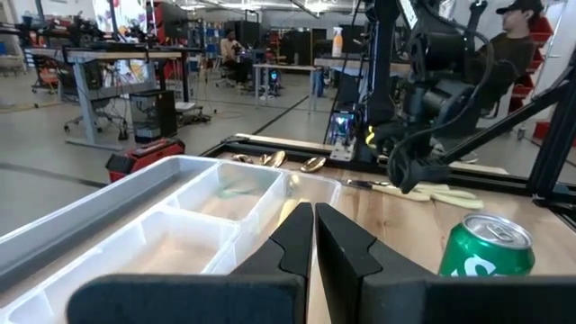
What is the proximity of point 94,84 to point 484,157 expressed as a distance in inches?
172.35

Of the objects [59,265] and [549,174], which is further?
[549,174]

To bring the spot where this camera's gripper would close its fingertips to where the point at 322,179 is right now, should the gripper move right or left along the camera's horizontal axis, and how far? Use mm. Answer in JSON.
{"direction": "right", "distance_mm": 45}

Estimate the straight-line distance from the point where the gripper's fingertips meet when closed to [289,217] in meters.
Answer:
0.022

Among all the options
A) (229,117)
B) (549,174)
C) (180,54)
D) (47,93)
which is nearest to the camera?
(549,174)

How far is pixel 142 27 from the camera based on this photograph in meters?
3.621

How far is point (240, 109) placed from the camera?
4.807 m

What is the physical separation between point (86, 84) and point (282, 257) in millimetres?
3856

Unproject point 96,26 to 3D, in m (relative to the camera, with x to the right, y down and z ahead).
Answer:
(-2.269, -1.621, 3.386)

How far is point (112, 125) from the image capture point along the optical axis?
12.854 feet

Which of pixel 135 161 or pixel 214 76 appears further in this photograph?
pixel 214 76

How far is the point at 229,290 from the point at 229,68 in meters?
5.862

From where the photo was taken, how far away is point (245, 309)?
3.5cm

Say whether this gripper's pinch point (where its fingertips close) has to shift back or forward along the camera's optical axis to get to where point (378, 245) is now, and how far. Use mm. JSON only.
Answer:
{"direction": "back", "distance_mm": 38}

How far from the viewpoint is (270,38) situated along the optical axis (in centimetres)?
507.7

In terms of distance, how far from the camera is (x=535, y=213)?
0.542 meters

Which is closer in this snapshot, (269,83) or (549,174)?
(549,174)

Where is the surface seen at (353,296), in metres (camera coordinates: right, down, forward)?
(0.014, 0.030, 0.065)

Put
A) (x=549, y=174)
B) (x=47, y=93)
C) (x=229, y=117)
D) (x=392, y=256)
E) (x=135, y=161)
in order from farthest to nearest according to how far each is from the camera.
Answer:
(x=47, y=93)
(x=229, y=117)
(x=135, y=161)
(x=549, y=174)
(x=392, y=256)

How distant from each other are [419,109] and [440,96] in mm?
44

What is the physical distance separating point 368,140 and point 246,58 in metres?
5.284

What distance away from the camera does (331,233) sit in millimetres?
81

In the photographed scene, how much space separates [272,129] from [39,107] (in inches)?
160.32

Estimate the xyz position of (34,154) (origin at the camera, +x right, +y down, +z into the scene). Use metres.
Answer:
(-2.603, -0.105, 2.940)

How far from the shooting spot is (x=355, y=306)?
0.209 ft

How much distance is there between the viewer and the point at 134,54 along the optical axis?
3.214 meters

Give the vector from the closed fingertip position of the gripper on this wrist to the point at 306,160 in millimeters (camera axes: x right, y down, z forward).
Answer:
(31, -29, 627)
